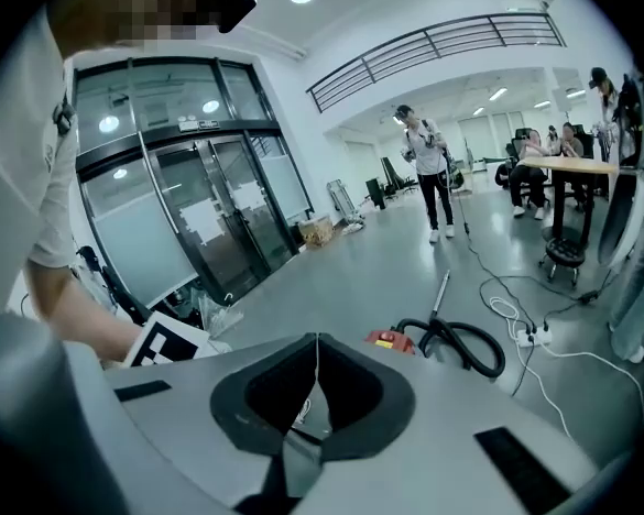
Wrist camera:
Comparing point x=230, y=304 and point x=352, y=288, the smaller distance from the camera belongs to point x=352, y=288.
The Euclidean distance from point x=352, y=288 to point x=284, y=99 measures 12.5 feet.
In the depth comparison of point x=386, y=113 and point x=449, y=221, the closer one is point x=449, y=221.
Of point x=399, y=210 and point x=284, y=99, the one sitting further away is point x=399, y=210.
